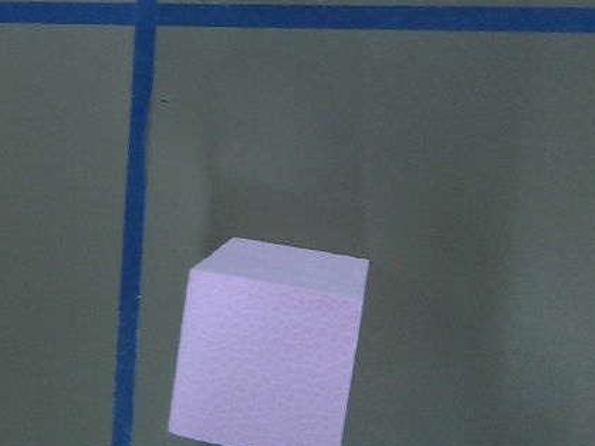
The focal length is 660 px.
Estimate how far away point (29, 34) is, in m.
0.307
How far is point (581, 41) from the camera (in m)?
0.262
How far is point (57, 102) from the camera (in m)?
0.306
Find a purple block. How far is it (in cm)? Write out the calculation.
Pixel: (273, 313)
Edge pixels: (180, 337), (353, 364)
Apparent size = sqrt((353 - 180)**2 + (364 - 337)**2) = 175 px
Physical size ~ 6.1 cm
Depth = focal length * physical size / apparent size = 660 * 6.1 / 175 = 23.0 cm
